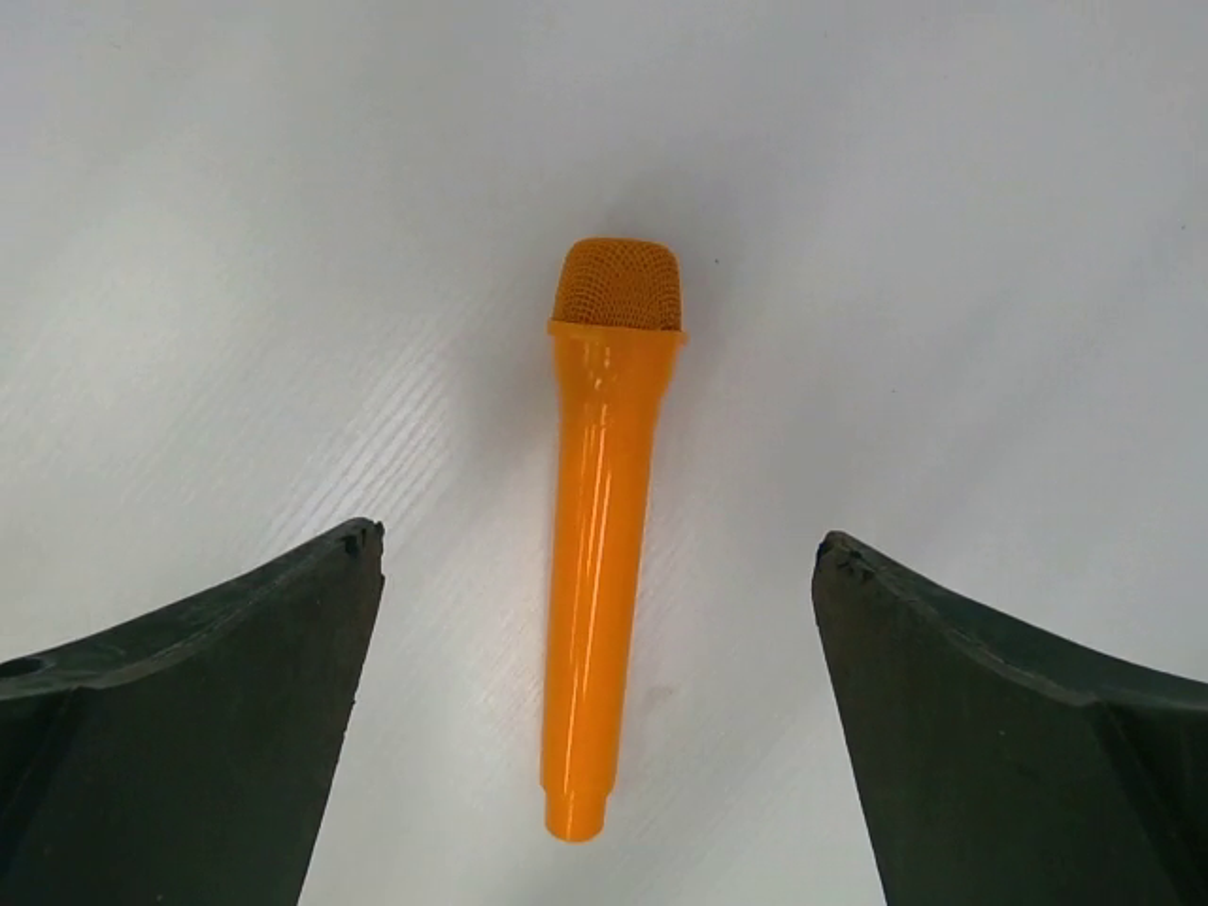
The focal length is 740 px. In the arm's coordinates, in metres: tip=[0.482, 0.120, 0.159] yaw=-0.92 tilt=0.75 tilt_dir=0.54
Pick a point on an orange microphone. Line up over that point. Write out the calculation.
Orange microphone: pixel (614, 325)
Spot straight below the gripper: (565, 459)
Gap right in the image ≈ 0.015 m
Gap up in the image ≈ 0.046 m
Image right, in the arm's axes = (cos(yaw), sin(yaw)) = (cos(-0.92), sin(-0.92)) = (0.606, -0.796)
Image up, in the arm's axes = (-sin(yaw), cos(yaw)) = (0.796, 0.606)
Move = gap right × image right + gap up × image up = 0.015 × (0.606, -0.796) + 0.046 × (0.796, 0.606) = (0.046, 0.016) m
New position = tip + move = (0.482, 0.120) + (0.046, 0.016) = (0.528, 0.136) m
Length of the move = √(0.046² + 0.016²) = 0.049 m
Lined up already (within 0.02 m)? 0.049 ≥ 0.02, so no
